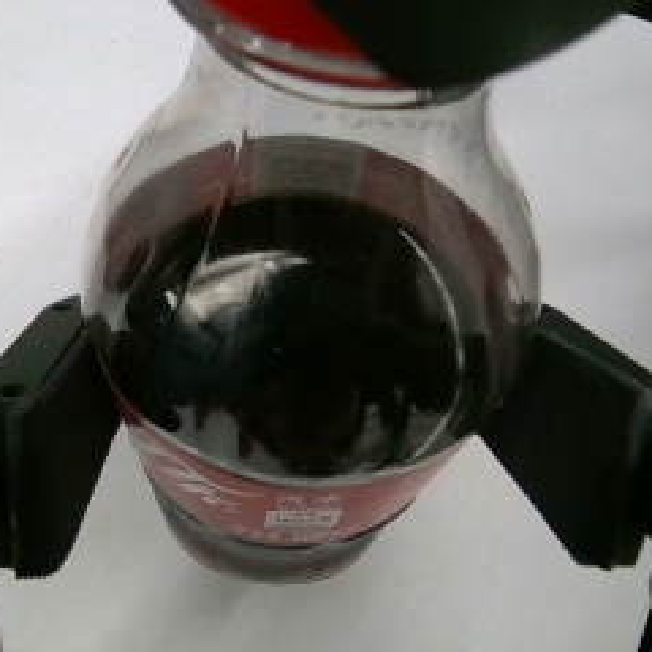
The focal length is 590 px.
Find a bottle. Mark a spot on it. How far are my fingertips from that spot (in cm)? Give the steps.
Where the fingertips would meet: pixel (305, 336), depth ≈ 11.2 cm
Bottle: pixel (311, 264), depth ≈ 6.6 cm
Ahead = object depth − fingertip depth = 6.6 − 11.2 = -4.6 cm
Right of the fingertips ≈ -0.3 cm
Down from the fingertips ≈ -0.9 cm
Total distance = √(ahead² + right² + down²) = √((-4.6)² + (-0.3)² + (-0.9)²) = 4.7 cm
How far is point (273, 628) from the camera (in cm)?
18.3
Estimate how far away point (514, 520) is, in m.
0.204
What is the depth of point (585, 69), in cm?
34.3
